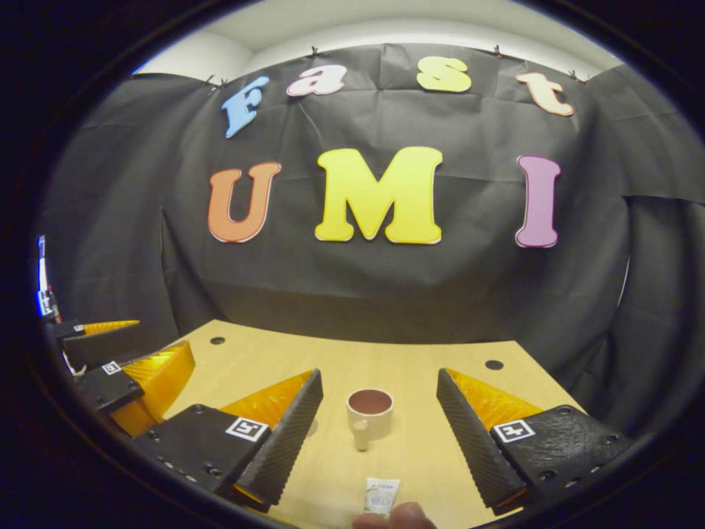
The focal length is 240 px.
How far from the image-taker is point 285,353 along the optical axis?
609 millimetres

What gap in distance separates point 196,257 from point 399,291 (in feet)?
2.41

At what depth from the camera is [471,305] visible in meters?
0.61

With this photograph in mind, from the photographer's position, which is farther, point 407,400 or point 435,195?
point 435,195

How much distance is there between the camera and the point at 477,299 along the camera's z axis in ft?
1.98

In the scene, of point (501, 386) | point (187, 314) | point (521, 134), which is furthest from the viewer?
point (187, 314)

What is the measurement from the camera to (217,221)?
711 millimetres

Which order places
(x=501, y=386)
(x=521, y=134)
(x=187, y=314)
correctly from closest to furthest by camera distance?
(x=501, y=386) → (x=521, y=134) → (x=187, y=314)

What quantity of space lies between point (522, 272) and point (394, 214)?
41.5cm

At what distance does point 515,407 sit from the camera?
0.07 metres

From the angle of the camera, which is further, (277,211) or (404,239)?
(277,211)

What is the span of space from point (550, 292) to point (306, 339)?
2.585 ft

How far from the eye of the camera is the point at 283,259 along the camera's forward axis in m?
0.70

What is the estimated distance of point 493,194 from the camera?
1.736 ft

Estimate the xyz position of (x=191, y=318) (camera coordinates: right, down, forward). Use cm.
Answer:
(-64.2, 22.7, 74.5)

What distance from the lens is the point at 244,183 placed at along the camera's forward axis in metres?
0.69

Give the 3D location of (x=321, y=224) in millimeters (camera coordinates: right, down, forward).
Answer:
(-91, -130, 667)

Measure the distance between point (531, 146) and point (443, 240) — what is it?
46.9 centimetres

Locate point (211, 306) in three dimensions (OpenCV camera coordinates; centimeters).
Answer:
(-56.3, 17.6, 79.8)

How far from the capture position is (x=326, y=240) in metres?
0.67

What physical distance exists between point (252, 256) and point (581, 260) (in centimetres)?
105.8

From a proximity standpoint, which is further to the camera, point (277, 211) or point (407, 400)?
point (277, 211)

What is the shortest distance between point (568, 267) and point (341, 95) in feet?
3.21
